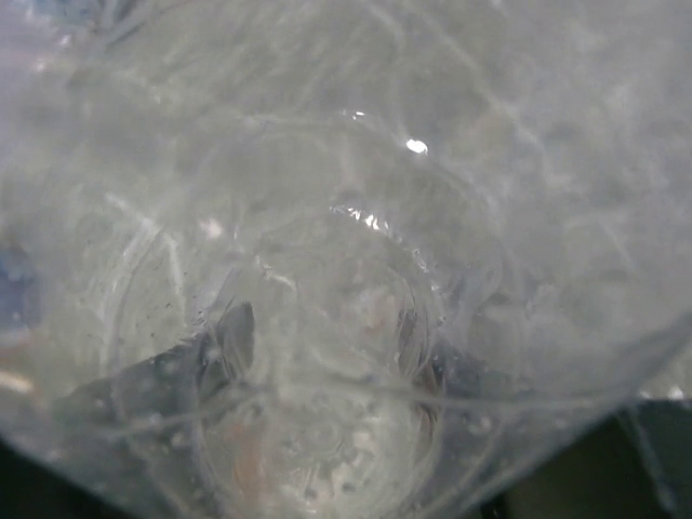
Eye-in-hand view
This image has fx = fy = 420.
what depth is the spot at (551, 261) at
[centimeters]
Somewhere near 24.2 cm.
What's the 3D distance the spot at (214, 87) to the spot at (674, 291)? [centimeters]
Looks like 34.9 cm.
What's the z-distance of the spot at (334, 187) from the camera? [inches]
The depth is 11.7 in.
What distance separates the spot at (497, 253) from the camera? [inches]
9.9 in from the camera.
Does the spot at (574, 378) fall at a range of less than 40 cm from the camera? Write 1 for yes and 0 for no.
1
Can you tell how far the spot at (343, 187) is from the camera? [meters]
Close to 0.294 m.
